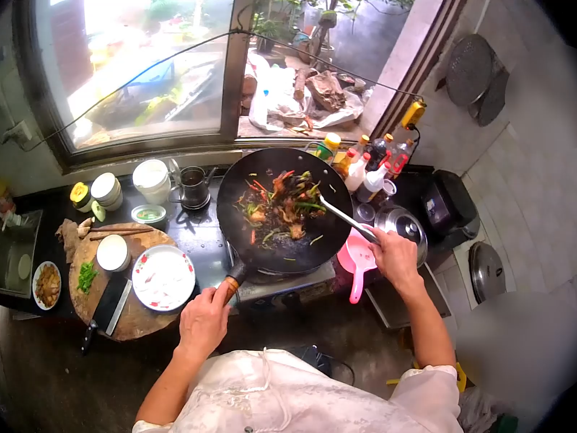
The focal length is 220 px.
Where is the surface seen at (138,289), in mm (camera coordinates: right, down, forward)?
(-389, 194, 457)

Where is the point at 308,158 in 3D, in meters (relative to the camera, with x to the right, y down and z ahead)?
(0.059, -0.171, 0.646)

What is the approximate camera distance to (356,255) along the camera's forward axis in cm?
75.9

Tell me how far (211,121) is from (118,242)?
0.512m

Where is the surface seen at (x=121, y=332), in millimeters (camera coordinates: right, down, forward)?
(-431, 310, 396)

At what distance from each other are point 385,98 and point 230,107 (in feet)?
2.277

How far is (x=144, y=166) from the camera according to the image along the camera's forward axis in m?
0.606

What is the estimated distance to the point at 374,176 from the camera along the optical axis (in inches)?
32.24

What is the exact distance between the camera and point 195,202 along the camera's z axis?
2.311 ft

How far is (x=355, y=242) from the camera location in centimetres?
84.0

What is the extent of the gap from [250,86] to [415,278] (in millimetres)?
914

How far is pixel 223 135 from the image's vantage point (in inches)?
28.52

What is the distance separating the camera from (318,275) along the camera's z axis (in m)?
0.598

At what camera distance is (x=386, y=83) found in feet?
2.582

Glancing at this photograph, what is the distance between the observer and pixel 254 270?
541 millimetres

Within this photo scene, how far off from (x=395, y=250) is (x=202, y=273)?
0.540 m

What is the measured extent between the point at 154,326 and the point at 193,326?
27.8 centimetres
